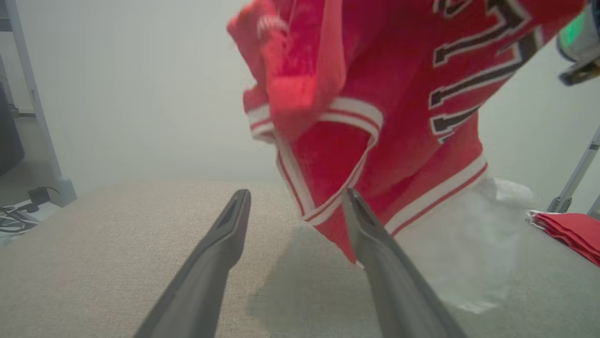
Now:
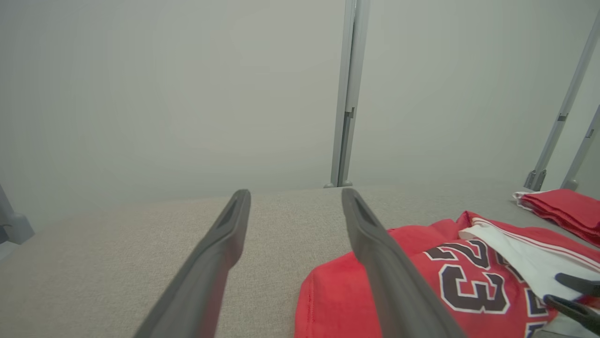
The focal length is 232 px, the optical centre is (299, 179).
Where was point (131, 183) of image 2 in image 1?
[167, 161]
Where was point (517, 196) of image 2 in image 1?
[531, 214]
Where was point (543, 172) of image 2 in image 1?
[568, 199]
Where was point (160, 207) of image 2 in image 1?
[196, 182]
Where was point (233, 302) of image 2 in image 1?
[257, 263]
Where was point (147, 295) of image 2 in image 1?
[187, 248]
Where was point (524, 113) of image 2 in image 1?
[555, 137]
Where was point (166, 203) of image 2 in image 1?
[200, 179]
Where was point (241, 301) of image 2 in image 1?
[264, 264]
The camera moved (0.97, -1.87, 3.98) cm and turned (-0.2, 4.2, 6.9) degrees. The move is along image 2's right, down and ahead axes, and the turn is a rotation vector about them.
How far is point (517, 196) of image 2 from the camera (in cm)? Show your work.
Same point in image 1: (531, 214)
Lens distortion: too large to triangulate
Depth ≈ 43.9 cm
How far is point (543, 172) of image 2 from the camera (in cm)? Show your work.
Same point in image 1: (568, 199)
Lens distortion: too large to triangulate
Depth ≈ 101.9 cm
